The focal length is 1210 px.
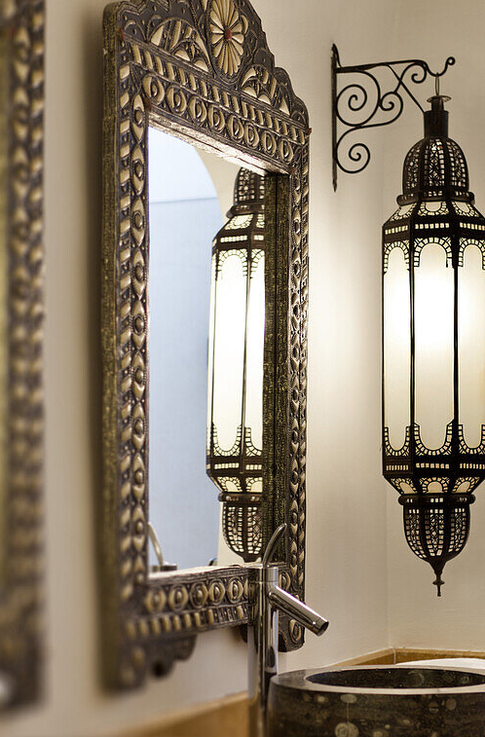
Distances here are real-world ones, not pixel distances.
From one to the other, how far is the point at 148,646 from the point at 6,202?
0.48 m

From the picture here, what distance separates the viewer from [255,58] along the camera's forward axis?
1.49 m

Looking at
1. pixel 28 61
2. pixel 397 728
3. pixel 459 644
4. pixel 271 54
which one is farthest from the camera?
pixel 459 644

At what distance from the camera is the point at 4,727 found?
0.83 meters

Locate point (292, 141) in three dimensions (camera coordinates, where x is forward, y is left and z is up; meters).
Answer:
(1.58, -0.06, 0.29)

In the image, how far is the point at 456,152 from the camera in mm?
1761

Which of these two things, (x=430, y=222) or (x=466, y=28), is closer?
(x=430, y=222)

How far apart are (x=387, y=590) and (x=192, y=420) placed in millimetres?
786

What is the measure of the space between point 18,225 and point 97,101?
27cm

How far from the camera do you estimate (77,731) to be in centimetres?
107

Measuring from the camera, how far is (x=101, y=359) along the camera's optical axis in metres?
1.18

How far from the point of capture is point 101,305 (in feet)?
3.88

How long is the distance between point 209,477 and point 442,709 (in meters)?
0.36

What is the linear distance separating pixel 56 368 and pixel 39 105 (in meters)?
0.24

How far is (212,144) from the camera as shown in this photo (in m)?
1.39

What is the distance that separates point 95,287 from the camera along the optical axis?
1194 millimetres

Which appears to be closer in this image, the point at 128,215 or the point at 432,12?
the point at 128,215

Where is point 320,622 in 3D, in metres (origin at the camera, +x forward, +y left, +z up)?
(1.35, -0.09, -0.28)

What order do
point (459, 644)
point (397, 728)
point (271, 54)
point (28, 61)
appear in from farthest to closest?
1. point (459, 644)
2. point (271, 54)
3. point (397, 728)
4. point (28, 61)

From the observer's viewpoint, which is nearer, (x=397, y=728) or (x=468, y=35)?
(x=397, y=728)

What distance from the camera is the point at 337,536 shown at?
1795 mm

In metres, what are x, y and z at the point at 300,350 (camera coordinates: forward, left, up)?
(1.59, -0.08, 0.02)

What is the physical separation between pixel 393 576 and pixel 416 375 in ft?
1.40
